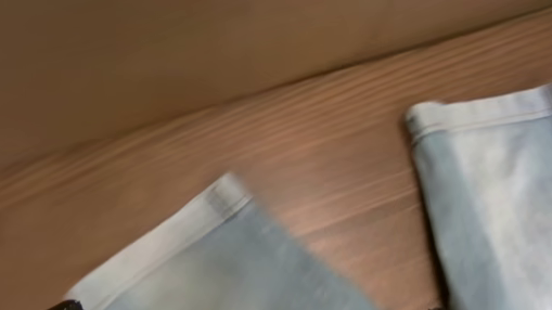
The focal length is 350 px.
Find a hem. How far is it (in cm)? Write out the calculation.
Position in the image: (222, 199)
Opposite edges: (148, 232), (167, 259)
Size in pixels = sqrt((167 - 148)^2 + (259 - 232)^2) = 33 px
Actual size ≈ 3.3 cm
Depth = focal length * actual size / size in pixels = 350 * 3.3 / 33 = 35.0 cm
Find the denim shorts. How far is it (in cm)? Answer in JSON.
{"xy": [509, 163], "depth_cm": 37.4}
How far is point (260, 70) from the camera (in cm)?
34.9
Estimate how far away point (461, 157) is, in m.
0.37
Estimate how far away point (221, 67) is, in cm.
31.9
